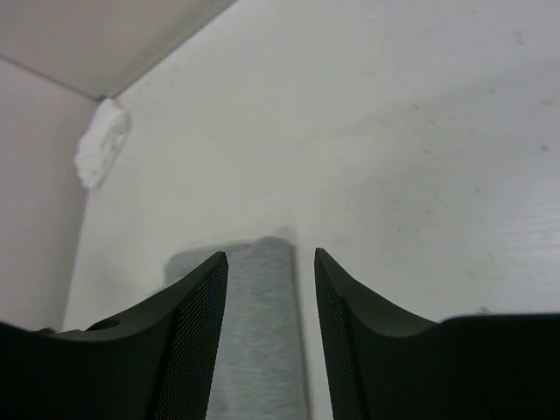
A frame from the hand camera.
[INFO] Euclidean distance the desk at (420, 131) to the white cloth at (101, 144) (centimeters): 62.5
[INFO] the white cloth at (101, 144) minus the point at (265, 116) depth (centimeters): 28.6
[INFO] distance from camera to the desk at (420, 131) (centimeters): 26.3
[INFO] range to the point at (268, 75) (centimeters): 40.5
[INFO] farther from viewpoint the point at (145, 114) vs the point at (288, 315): point at (145, 114)
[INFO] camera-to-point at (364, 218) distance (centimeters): 27.8
